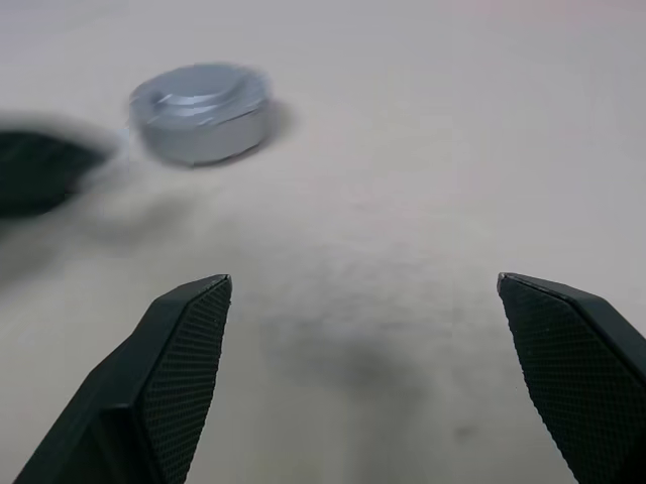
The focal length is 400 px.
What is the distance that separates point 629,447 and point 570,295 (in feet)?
0.087

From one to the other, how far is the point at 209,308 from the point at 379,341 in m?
0.100

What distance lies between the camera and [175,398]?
0.067m

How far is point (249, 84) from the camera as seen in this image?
10.58 inches

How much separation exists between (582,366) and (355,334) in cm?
10.8

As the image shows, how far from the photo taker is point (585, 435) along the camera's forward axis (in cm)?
6.9

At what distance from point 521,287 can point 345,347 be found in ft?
0.296

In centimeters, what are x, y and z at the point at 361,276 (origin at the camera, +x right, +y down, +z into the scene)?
(2.1, 1.7, 19.4)

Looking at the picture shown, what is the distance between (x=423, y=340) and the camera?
16.7 cm

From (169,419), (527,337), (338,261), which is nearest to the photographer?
(169,419)

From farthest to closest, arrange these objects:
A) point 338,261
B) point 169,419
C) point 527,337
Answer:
point 338,261, point 527,337, point 169,419

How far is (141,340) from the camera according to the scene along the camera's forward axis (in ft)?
0.220

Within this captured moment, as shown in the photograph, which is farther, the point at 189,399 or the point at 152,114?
the point at 152,114

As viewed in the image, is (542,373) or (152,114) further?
(152,114)

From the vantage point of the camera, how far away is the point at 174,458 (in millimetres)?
66

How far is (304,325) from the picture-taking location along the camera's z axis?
0.575 feet

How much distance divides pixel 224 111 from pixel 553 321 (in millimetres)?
222

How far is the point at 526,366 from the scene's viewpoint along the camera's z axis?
0.294 feet

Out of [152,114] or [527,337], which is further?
[152,114]

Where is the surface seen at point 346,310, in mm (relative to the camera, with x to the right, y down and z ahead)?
(13, 31, 181)

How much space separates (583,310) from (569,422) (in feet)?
0.070

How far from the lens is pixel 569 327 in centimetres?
7.4

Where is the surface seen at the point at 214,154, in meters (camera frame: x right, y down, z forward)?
(-0.067, -0.056, 0.255)
